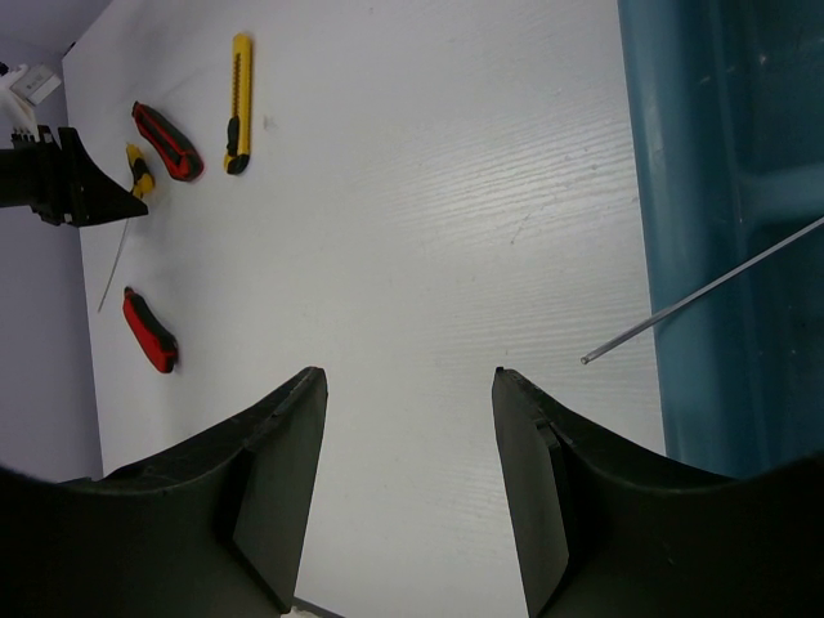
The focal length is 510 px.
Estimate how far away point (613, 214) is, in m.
0.273
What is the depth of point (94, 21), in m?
0.699
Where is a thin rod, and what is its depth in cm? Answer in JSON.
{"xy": [701, 294], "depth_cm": 16.8}
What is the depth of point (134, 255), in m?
0.641
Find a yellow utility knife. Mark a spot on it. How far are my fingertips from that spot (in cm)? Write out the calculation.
Where the fingertips would meet: at (407, 378), depth ≈ 14.9 cm
Yellow utility knife: at (241, 101), depth ≈ 46.7 cm
Ahead = object depth - fingertip depth = 46.7 - 14.9 = 31.8 cm
Right of the fingertips ≈ -15.4 cm
Down from the fingertips ≈ -21.2 cm
Straight-line distance = sqrt(ahead^2 + right^2 + down^2) = sqrt(31.8^2 + (-15.4)^2 + (-21.2)^2) = 41.2 cm
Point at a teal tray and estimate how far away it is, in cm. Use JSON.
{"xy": [646, 195], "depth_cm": 17.9}
